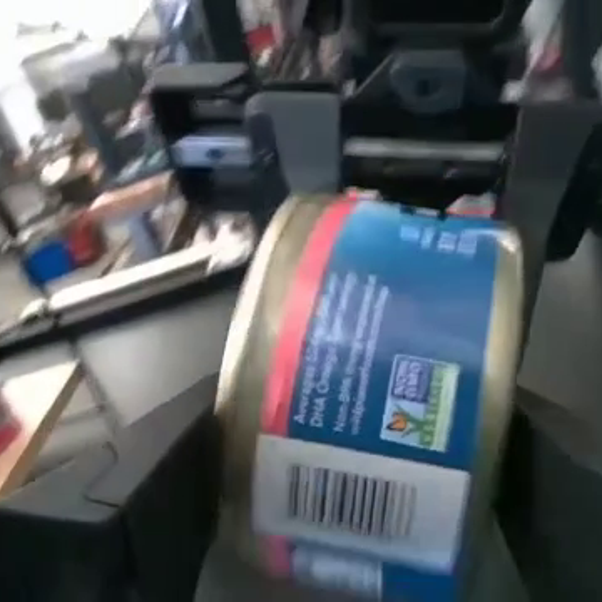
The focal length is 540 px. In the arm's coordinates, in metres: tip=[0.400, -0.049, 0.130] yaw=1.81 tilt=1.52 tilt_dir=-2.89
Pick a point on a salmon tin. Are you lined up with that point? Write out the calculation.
Salmon tin: pixel (370, 385)
Where the gripper would land if it went straight down: (356, 400)
Offset right in the picture ≈ 0.005 m
Offset up in the picture ≈ -0.022 m (measured parallel to the ground, though from here the point appears above the landing spot)
Picture right, in the arm's axes = (cos(yaw), sin(yaw)) = (cos(1.81), sin(1.81)) = (-0.237, 0.972)
Picture up, in the arm's axes = (-sin(yaw), cos(yaw)) = (-0.972, -0.237)
Move = offset right × picture right + offset up × picture up = 0.005 × (-0.237, 0.972) + (-0.022) × (-0.972, -0.237) = (0.020, 0.010) m
New position = tip + move = (0.400, -0.049) + (0.020, 0.010) = (0.420, -0.039) m
Distance to move = √(0.020² + 0.010²) = 0.022 m
Lined up (within 0.02 m)? 0.022 ≥ 0.02, so no
